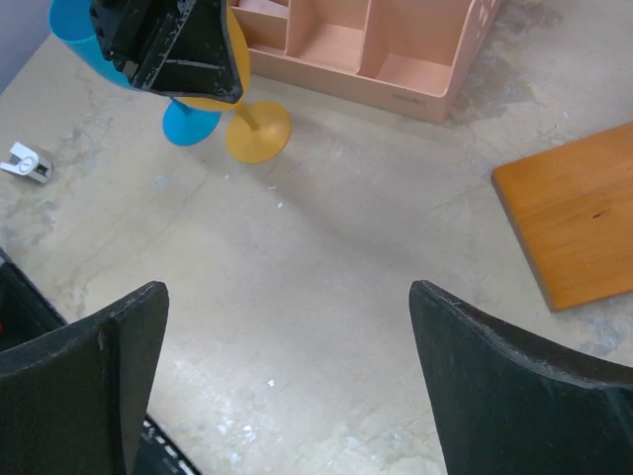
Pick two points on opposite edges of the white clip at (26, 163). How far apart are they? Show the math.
Real size: about 5.4 cm
Edges: (11, 156), (49, 175)
Size in pixels = sqrt((49 - 11)^2 + (175 - 156)^2) = 42 px
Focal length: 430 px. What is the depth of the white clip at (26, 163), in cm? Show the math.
Depth = focal length * real size / size in pixels = 430 * 5.4 / 42 = 55.3 cm
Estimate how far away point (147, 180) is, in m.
0.481
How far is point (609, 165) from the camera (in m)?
0.322
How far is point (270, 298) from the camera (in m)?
0.395
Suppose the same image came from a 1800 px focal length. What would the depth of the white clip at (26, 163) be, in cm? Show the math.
Depth = focal length * real size / size in pixels = 1800 * 5.4 / 42 = 231.4 cm
